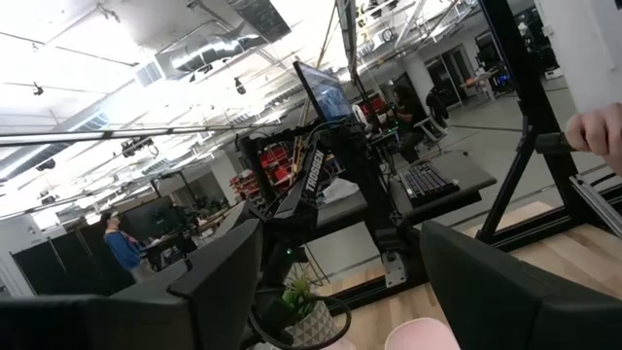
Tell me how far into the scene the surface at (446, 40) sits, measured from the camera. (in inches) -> Approx. 189.7 in
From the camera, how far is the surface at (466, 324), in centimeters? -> Approx. 8.1 cm
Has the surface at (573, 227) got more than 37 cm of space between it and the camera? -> Yes
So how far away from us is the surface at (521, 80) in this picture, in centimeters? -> Approx. 61.2 cm
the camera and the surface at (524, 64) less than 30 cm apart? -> No
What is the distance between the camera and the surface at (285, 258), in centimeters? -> Approx. 50.2 cm
